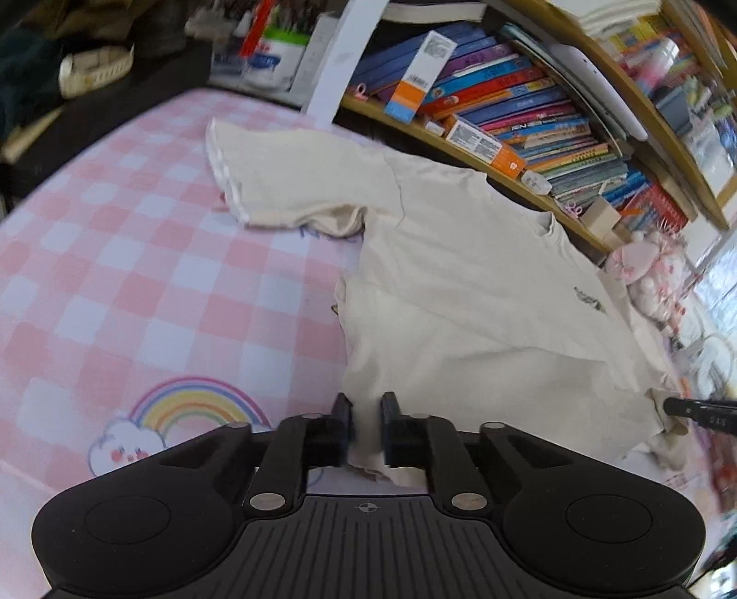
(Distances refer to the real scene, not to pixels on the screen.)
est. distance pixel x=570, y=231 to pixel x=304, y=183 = 0.529 m
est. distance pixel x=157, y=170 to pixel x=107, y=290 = 0.129 m
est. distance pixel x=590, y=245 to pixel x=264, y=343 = 0.662 m
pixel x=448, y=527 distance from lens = 0.052 m
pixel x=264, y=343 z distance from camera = 0.172 m
